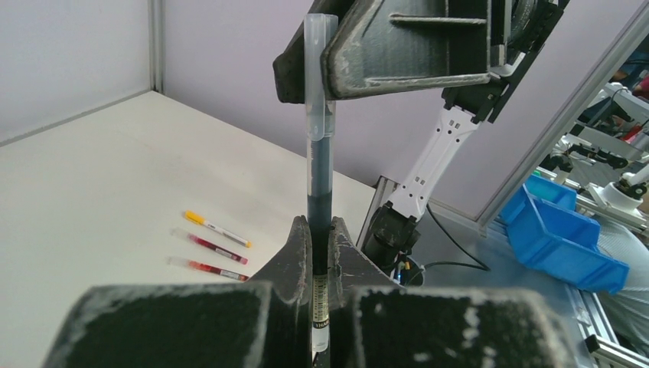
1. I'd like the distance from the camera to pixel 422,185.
About 550 mm
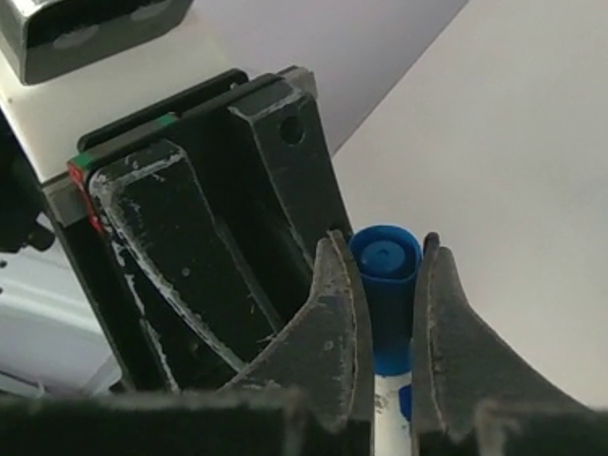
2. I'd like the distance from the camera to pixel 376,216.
About 695 mm
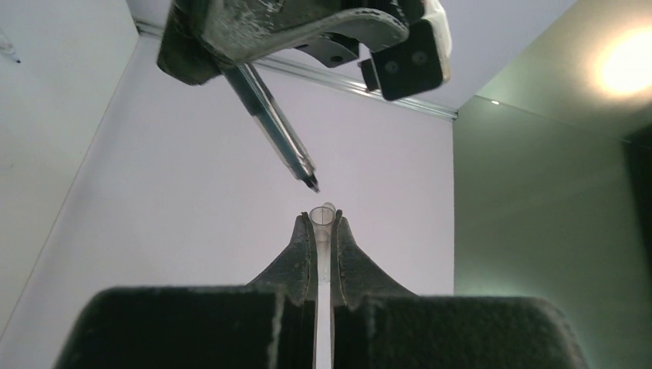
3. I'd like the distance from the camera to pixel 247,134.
About 876 mm
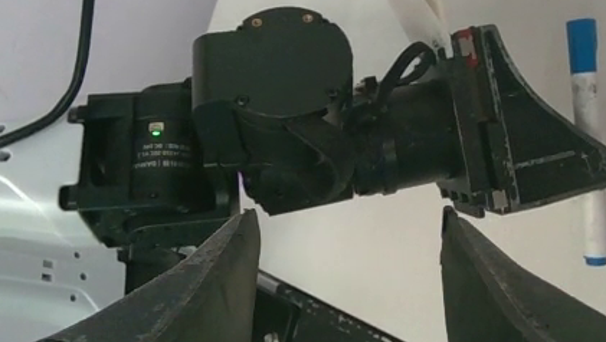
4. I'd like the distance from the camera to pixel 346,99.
About 265 mm
